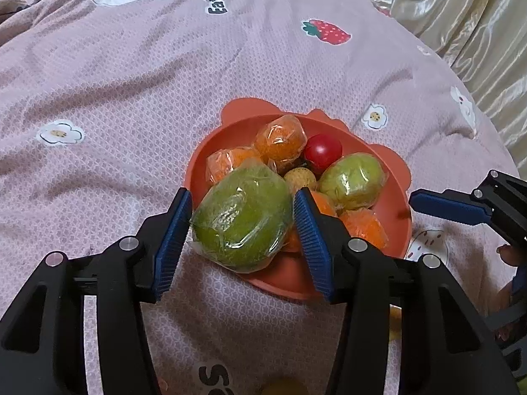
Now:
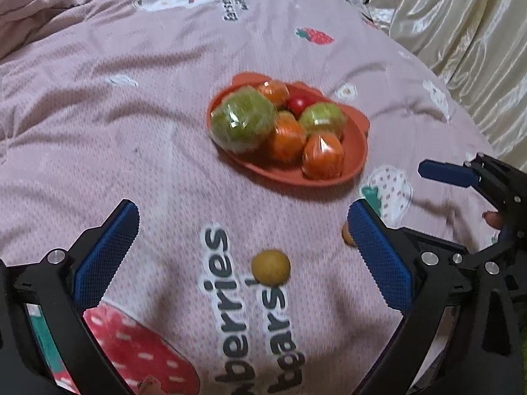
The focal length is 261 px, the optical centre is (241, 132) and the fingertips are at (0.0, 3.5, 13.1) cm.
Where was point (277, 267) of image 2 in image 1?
out of view
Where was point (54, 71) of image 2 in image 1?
out of view
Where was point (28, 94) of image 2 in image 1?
out of view
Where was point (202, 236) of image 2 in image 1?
[195, 374]
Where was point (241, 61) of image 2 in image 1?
[233, 79]
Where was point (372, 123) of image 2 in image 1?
[411, 167]
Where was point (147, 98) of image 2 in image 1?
[93, 165]
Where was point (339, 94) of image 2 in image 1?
[367, 123]
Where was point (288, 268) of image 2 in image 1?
out of view
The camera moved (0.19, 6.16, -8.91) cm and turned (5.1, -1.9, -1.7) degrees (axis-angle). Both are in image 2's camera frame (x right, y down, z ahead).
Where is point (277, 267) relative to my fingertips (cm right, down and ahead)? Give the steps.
Same point in image 1: out of view, so can't triangulate
Depth by eye ~ 15.3 cm
Right of the camera ~ 2.3 cm
Down from the camera ~ 8.9 cm
Offset = (right, down, depth) - fingertips = (2.3, 8.9, 15.3) - (0.0, 3.5, 13.1) = (2.3, 5.4, 2.2) cm
Is that point where the fingertips would close? no
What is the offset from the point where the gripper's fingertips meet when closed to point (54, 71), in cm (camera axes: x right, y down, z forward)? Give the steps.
Same point in image 1: out of view, so can't triangulate
Depth by eye ~ 21.8 cm
Right of the camera ~ -19.8 cm
Down from the camera ~ -6.5 cm
Offset = (right, down, depth) - fingertips = (-19.8, -6.5, 21.8) - (0.0, 3.5, 13.1) = (-19.8, -10.0, 8.7) cm
Is that point where the fingertips would close? no
